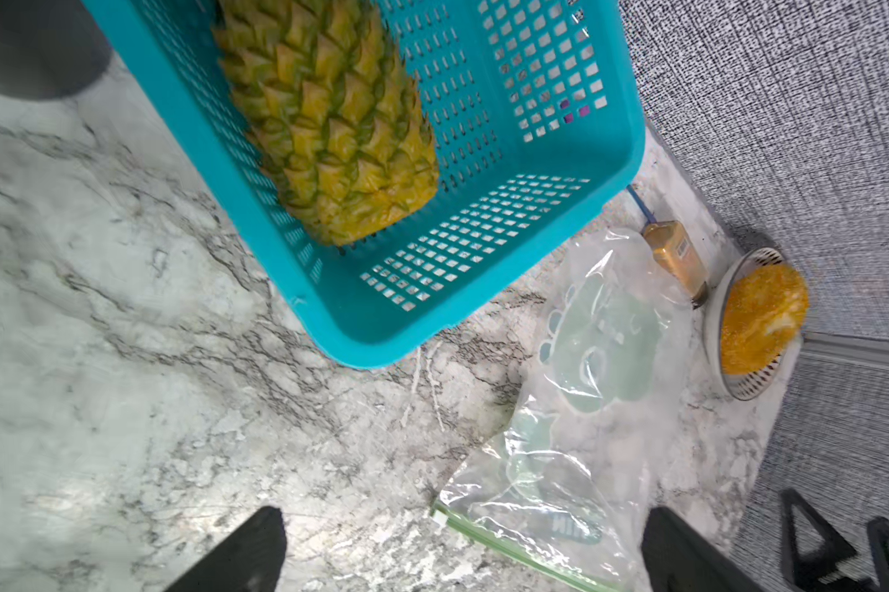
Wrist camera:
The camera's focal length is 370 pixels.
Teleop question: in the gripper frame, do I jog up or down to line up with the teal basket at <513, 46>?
up
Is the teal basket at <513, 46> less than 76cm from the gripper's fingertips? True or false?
True.
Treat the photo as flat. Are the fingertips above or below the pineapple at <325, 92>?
Below.
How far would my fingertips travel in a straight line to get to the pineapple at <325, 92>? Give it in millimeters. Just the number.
179
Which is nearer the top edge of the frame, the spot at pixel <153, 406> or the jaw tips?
The spot at pixel <153, 406>.
